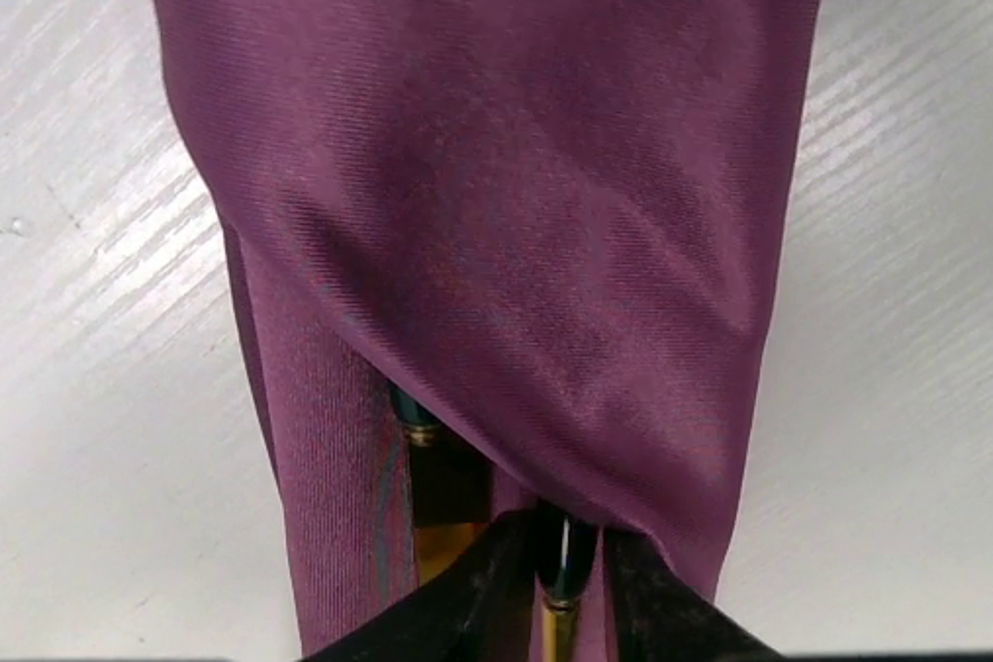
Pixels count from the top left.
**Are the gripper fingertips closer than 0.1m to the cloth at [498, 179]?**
yes

